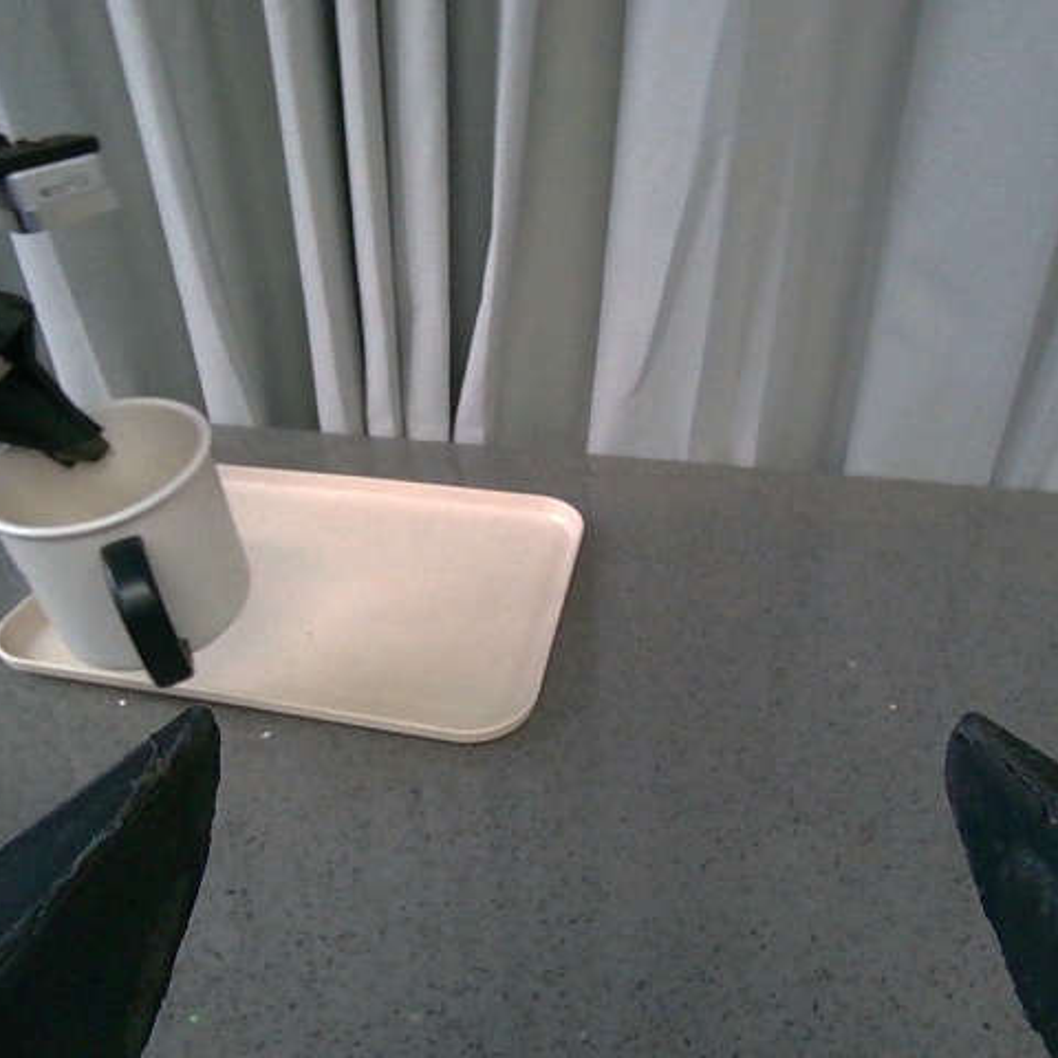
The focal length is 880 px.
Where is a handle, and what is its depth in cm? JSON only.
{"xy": [166, 655], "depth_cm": 36.4}
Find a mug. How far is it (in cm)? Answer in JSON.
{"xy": [122, 541], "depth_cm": 35.8}
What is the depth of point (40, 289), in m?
0.698
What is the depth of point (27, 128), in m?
0.626
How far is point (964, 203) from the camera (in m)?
0.520
